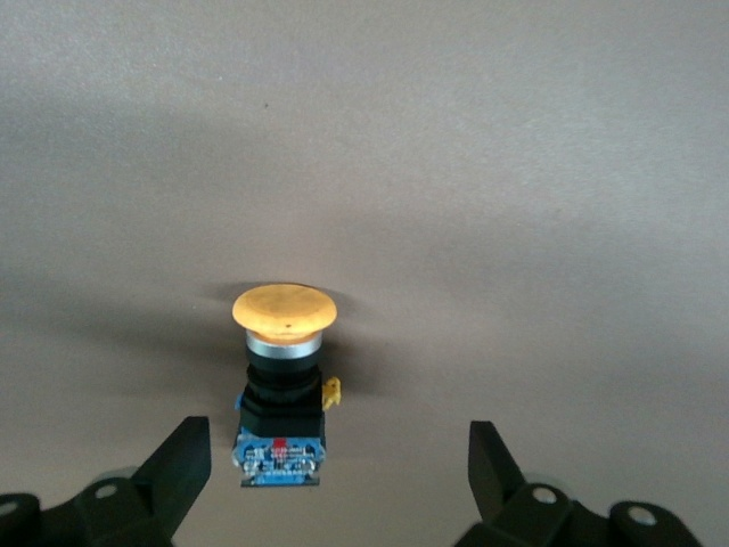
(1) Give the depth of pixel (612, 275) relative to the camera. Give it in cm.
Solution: approx. 20.0 cm
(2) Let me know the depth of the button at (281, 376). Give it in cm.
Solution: approx. 16.5 cm
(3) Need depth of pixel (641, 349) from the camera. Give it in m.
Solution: approx. 0.212 m
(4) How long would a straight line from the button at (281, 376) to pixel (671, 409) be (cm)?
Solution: approx. 20.0 cm
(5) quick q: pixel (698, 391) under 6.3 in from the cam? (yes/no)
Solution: no
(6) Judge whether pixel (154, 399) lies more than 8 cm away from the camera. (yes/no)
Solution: yes
